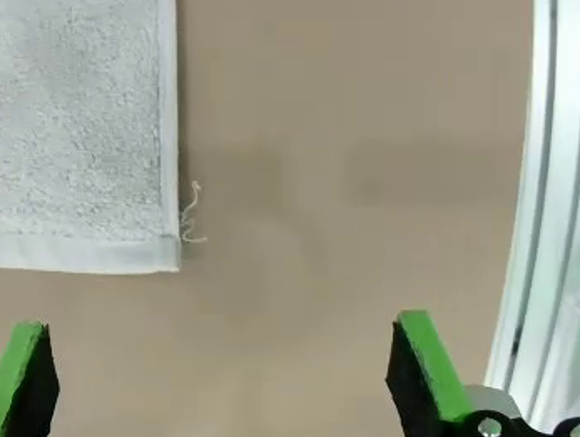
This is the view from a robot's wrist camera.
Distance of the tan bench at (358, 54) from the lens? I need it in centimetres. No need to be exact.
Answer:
23 cm.
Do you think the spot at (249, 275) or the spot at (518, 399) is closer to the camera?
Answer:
The spot at (249, 275).
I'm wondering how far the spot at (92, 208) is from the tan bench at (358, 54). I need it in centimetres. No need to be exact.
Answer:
13 cm.
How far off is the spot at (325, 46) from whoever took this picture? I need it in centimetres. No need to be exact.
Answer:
23 cm.
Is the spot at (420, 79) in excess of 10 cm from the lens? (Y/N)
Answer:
Y.
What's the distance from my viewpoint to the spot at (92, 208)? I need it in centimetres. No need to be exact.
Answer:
25 cm.
